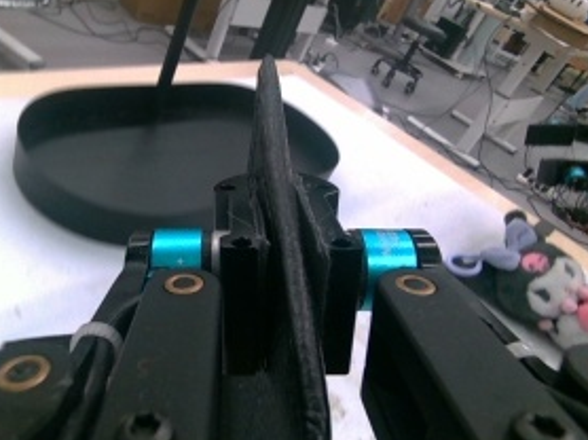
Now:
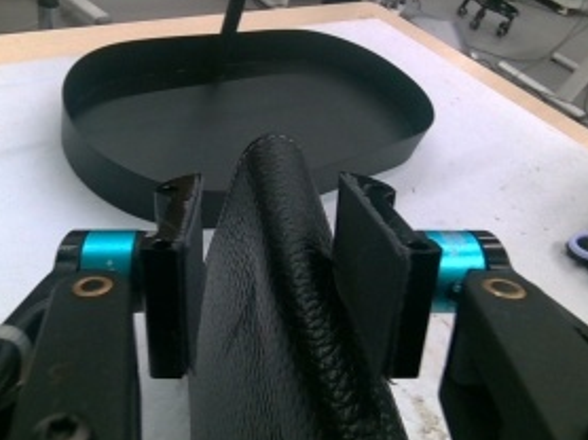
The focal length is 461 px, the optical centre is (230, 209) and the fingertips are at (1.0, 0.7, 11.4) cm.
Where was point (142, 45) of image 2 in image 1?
[89, 93]
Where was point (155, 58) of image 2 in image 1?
[99, 104]
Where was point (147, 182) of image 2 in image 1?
[97, 209]
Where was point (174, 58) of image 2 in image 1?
[116, 104]
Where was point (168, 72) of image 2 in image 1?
[110, 115]
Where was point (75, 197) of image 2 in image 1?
[28, 222]
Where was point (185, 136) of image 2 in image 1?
[128, 170]
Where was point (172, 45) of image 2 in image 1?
[115, 93]
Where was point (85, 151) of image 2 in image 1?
[40, 180]
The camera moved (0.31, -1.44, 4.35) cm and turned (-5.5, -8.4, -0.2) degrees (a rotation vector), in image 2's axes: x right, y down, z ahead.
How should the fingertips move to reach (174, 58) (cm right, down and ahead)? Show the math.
Match in image 1: (116, 104)
Lens distortion: small
Without the rotation = (116, 104) rotated by (5.5, 8.4, 0.2) degrees = (184, 59)
Parallax in x = 184 − 174 = 10 px
Pixels from centre = 184 − 230 = -46 px
Depth = (focal length × move right − pixels from centre × move ahead) ÷ parallax = (461 × 0.31 − (-46) × 4.35) ÷ 10 = (142.91 − (-200.1)) ÷ 10 = 343.01 ÷ 10 = 34.3 cm
Right of the camera = (x − centre x) × depth ÷ focal length = (174 − 230) × 34.3 ÷ 461 = -4.2 cm
Down from the camera = (y − centre y) × depth ÷ focal length = (58 − 209) × 34.3 ÷ 461 = -11.2 cm
From the fingertips = (right, down, depth) − fingertips = (-4.2, -11.2, 34.3) − (1.0, 0.7, 11.4) = (-5.2, -11.9, 22.9) cm
Would closing now pinch that exact spot? no
